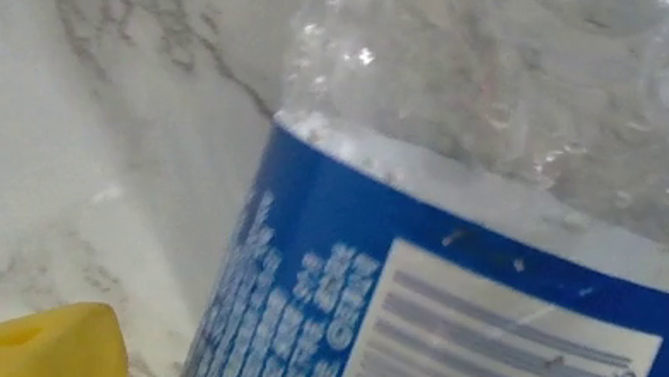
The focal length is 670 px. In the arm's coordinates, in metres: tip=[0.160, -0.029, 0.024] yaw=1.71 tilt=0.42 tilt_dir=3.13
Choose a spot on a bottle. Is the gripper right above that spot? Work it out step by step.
Bottle: at (466, 188)
Where the gripper would land: (396, 341)
Offset right in the picture ≈ 0.004 m
Offset up in the picture ≈ 0.029 m
Picture right, in the arm's axes = (cos(yaw), sin(yaw)) = (cos(1.71), sin(1.71)) = (-0.139, 0.990)
Picture up, in the arm's axes = (-sin(yaw), cos(yaw)) = (-0.990, -0.139)
Move = offset right × picture right + offset up × picture up = 0.004 × (-0.139, 0.990) + 0.029 × (-0.990, -0.139) = (-0.029, 0.000) m
Target = tip + move = (0.160, -0.029) + (-0.029, 0.000) = (0.131, -0.029) m
Length of the move = √((-0.029)² + 0.000²) = 0.029 m
Lined up (within 0.02 m)? 0.029 ≥ 0.02, so no
